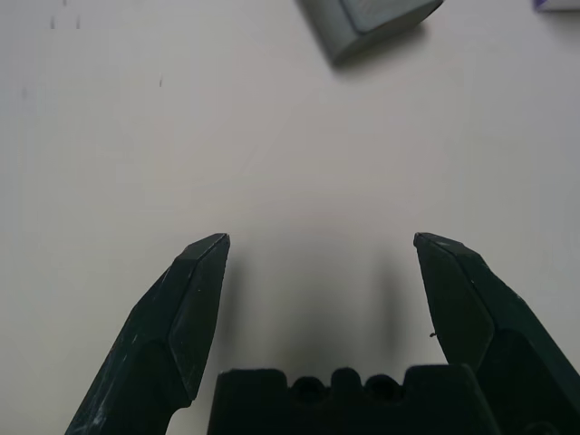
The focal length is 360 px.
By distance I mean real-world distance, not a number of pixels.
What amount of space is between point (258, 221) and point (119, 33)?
0.098 metres

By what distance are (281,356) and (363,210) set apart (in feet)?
0.257

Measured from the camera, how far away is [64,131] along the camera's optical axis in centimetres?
14.2

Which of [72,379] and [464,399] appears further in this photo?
[72,379]

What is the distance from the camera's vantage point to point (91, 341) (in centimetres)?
14.3

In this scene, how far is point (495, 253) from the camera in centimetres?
19.2

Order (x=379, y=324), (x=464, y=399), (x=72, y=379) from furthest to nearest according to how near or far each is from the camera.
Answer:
(x=379, y=324), (x=72, y=379), (x=464, y=399)

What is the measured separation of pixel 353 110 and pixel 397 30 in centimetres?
4.3

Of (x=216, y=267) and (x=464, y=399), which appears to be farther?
(x=216, y=267)

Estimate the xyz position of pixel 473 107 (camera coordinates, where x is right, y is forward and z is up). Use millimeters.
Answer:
(101, 190, 59)

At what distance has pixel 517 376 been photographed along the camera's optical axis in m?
0.075

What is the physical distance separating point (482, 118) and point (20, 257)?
227mm

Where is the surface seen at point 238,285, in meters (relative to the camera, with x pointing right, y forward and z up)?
(-0.020, 0.158, -0.030)

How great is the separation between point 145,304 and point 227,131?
0.313 ft

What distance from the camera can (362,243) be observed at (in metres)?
0.173

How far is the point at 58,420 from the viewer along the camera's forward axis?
0.459 feet

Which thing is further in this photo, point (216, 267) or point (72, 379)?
point (72, 379)

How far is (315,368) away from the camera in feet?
0.546

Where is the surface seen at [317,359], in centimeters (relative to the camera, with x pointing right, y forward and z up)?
(1.5, 16.7, -6.6)

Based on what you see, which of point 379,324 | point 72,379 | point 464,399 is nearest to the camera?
point 464,399

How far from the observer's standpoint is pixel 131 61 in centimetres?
14.8

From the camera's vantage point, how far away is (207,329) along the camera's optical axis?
0.100 metres

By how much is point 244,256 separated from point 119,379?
3.75 inches
